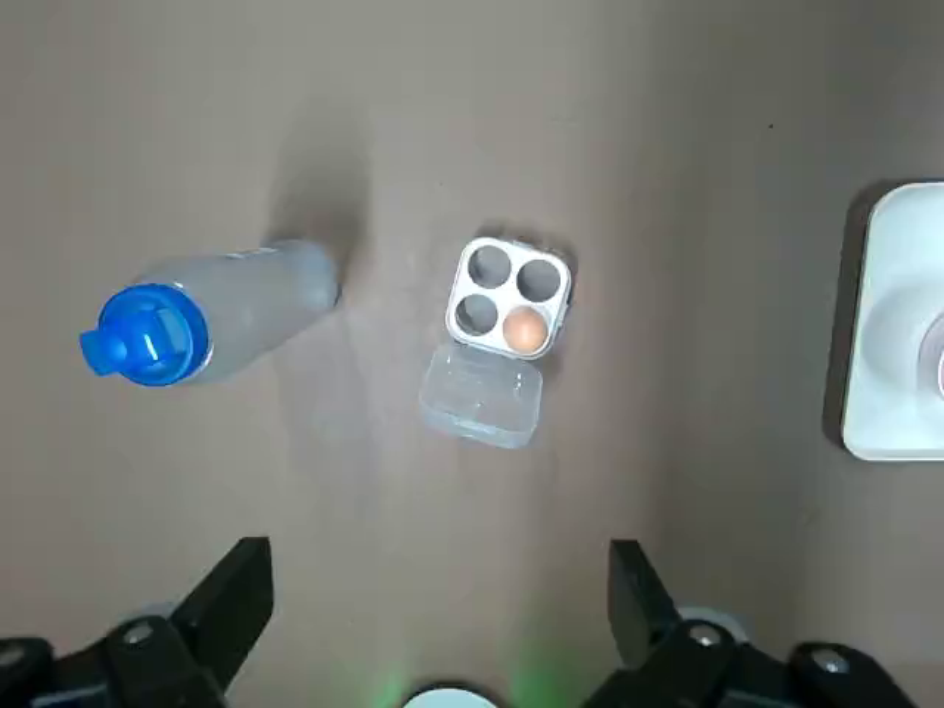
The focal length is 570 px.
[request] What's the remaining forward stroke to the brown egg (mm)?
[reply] 369 mm
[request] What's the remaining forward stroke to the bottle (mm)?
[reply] 197 mm
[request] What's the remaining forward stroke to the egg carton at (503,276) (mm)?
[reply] 396 mm
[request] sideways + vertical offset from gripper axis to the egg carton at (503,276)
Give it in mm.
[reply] Right: 29 mm, up: 82 mm
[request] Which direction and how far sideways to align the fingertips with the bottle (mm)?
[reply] Left: 166 mm
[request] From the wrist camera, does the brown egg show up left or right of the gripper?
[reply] Right
